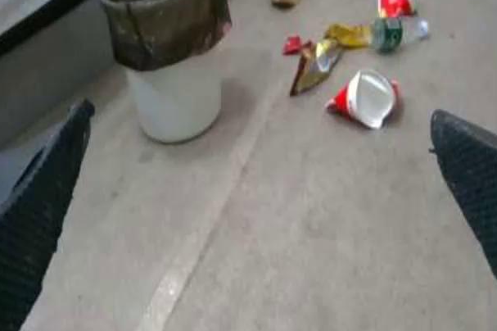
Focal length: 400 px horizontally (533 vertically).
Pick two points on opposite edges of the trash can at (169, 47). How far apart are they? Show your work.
Physical size ≈ 22.5 cm
Edges: (117, 60), (224, 34)
Size in pixels = √((224 − 117)² + (60 − 34)²) = 110 px
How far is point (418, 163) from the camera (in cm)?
73.8
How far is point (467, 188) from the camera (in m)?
0.106
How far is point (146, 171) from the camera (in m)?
0.845
